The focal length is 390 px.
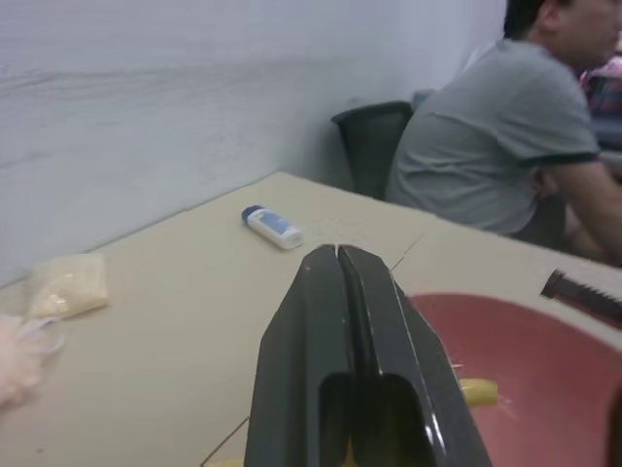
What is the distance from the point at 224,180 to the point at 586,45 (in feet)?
2.67

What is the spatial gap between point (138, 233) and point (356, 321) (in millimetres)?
607

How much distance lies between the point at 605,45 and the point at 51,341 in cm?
111.2

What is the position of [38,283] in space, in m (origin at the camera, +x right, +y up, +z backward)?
(-0.317, -0.057, -0.441)

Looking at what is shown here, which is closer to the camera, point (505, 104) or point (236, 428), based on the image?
point (236, 428)

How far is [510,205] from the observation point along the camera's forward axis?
880 mm

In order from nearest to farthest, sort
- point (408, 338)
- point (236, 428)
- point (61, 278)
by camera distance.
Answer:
1. point (408, 338)
2. point (236, 428)
3. point (61, 278)

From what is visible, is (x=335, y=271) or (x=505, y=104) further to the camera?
(x=505, y=104)

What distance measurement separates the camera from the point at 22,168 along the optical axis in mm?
463

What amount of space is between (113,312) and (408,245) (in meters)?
0.42

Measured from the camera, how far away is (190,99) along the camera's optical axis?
61.3cm

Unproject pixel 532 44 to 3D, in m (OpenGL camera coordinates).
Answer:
(0.483, 0.418, -0.829)

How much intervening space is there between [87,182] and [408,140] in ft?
2.23

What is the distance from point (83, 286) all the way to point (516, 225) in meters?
0.89

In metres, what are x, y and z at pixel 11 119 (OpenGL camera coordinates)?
(-0.348, 0.134, -0.439)

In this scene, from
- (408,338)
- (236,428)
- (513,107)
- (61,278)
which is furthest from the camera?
(513,107)

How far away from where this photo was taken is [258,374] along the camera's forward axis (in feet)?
0.21

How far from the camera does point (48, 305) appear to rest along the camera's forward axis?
407mm

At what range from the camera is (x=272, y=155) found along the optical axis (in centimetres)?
79.8

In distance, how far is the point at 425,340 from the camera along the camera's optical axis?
6.4 cm

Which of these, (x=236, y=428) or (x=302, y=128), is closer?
(x=236, y=428)

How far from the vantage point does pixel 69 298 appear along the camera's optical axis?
1.374ft

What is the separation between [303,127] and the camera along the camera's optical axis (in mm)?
847
